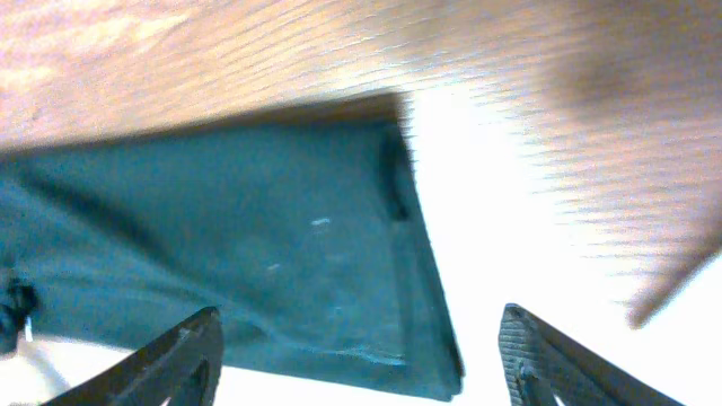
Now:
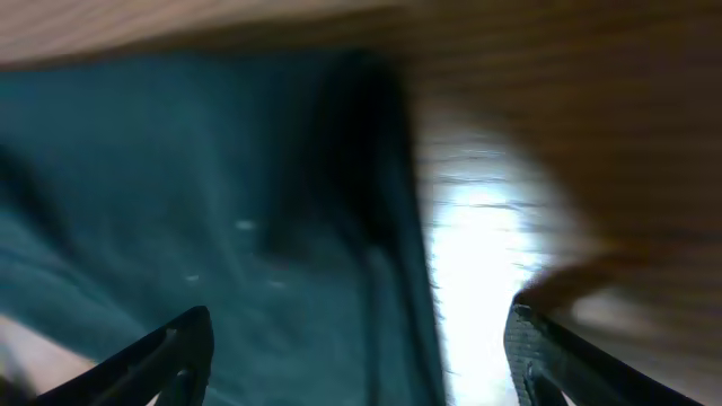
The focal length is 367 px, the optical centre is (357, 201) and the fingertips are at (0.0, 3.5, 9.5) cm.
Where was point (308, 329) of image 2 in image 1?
[360, 282]
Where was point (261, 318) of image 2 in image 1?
[328, 282]
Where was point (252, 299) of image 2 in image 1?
[321, 270]
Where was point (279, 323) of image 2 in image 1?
[340, 282]
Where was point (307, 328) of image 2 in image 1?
[360, 281]
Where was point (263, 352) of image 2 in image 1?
[330, 305]
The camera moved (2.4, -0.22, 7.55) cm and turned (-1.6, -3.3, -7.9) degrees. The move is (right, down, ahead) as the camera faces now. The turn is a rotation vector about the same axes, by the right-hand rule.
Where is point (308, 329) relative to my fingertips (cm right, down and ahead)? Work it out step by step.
In image 1: (360, 282)
Lens distortion: small
With the camera's turn undone = (360, 282) rotated by (1.6, 3.3, 7.9) degrees = (371, 273)
Disparity in x = 371 - 308 = 63 px
Pixels from centre = 371 - 357 = 14 px
Depth = (focal length * move right - pixels from centre * move ahead) / disparity = (367 * 2.4 - 14 * 7.55) / 63 = (880.8 - 105.7) / 63 = 775.1 / 63 = 12.3 cm
Right of the camera = (x - centre x) * depth / focal length = (308 - 357) * 12.3 / 367 = -1.6 cm
Down from the camera = (y - centre y) * depth / focal length = (329 - 201) * 12.3 / 367 = 4.3 cm
Offset = (right, down, depth) - fingertips = (-1.6, 4.3, 12.3) - (0.0, 3.5, 9.5) = (-1.6, 0.8, 2.8) cm
Between the fingers? no
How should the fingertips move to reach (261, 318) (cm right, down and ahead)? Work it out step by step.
In image 1: (328, 282)
Lens distortion: small
With the camera's turn undone = (328, 282) rotated by (1.6, 3.3, 7.9) degrees = (339, 268)
Disparity in x = 339 - 261 = 78 px
Pixels from centre = 339 - 357 = -18 px
Depth = (focal length * move right - pixels from centre * move ahead) / disparity = (367 * 2.4 - (-18) * 7.55) / 78 = (880.8 - (-135.9)) / 78 = 1016.7 / 78 = 13.0 cm
Right of the camera = (x - centre x) * depth / focal length = (261 - 357) * 13.0 / 367 = -3.4 cm
Down from the camera = (y - centre y) * depth / focal length = (318 - 201) * 13.0 / 367 = 4.1 cm
Offset = (right, down, depth) - fingertips = (-3.4, 4.1, 13.0) - (0.0, 3.5, 9.5) = (-3.4, 0.6, 3.5) cm
Between the fingers? no
